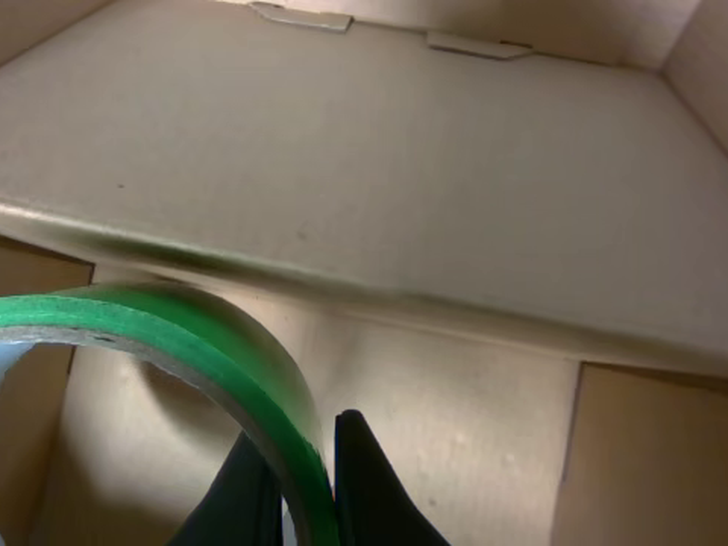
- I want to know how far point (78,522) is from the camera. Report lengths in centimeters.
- 16.7 centimeters.
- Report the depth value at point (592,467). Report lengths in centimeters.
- 16.4 centimeters.
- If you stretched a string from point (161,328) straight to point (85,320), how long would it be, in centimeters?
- 1.1 centimeters.
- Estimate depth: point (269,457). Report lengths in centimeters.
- 7.0 centimeters.
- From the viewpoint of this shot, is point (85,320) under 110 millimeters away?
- Yes.
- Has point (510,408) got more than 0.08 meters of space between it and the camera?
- Yes.
